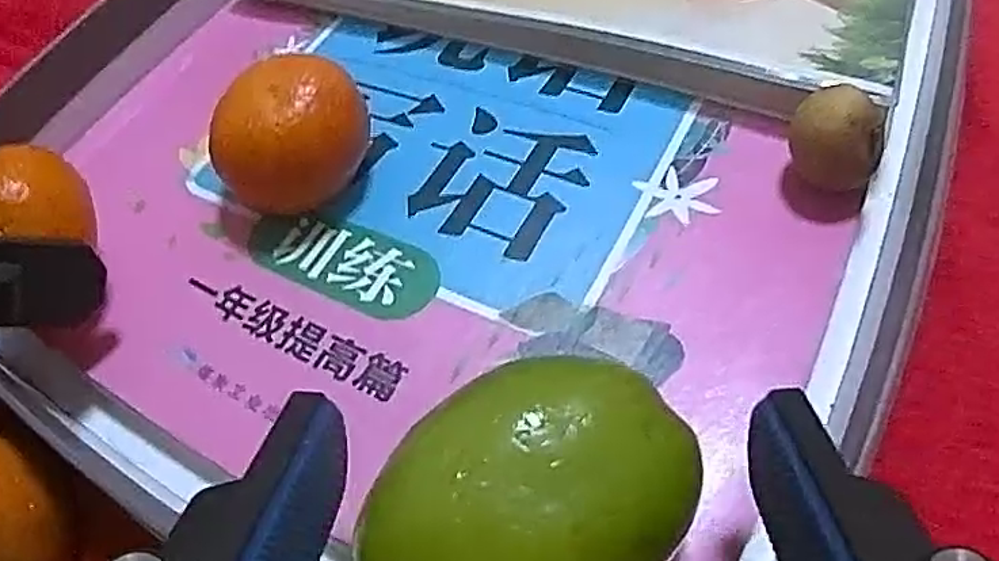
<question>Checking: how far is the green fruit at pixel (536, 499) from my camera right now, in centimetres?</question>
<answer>10.8 centimetres</answer>
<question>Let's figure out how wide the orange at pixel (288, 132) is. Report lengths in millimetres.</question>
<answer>39 millimetres</answer>
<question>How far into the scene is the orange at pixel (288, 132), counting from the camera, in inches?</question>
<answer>7.1 inches</answer>
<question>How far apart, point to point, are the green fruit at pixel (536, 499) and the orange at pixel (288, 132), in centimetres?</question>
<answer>10.6 centimetres</answer>
